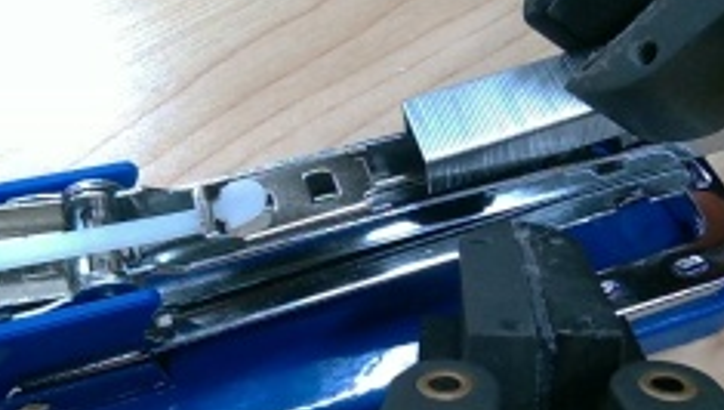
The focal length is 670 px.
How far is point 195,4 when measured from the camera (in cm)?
18.3

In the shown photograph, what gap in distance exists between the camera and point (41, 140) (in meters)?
0.153

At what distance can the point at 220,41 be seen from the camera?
6.83 inches

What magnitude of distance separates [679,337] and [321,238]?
2.70 inches

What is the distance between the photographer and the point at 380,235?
103 mm

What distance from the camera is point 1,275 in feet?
0.303

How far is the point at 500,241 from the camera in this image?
0.270 feet

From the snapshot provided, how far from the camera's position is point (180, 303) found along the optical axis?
10.0 cm

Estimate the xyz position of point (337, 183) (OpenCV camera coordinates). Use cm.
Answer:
(-0.3, -0.3, 10.2)

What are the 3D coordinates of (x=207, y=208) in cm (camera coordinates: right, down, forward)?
(-2.1, 0.1, 9.9)

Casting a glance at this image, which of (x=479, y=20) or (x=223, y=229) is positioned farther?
(x=479, y=20)

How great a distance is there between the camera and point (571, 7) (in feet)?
0.325

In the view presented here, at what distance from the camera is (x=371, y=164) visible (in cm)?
10.4

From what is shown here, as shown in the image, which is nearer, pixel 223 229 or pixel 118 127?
pixel 223 229

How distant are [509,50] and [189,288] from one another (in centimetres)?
11.0

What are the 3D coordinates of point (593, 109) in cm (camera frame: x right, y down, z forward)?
(3.5, -1.4, 9.9)

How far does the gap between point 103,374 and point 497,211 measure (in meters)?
0.063

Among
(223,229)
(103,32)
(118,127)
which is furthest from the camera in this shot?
(103,32)

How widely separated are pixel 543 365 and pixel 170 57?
135 millimetres

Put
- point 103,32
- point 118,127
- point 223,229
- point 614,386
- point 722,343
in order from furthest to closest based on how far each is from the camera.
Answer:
1. point 103,32
2. point 118,127
3. point 722,343
4. point 223,229
5. point 614,386

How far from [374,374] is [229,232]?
1.24 inches

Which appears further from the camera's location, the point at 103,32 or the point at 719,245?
the point at 103,32

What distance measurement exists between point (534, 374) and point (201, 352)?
0.200 feet
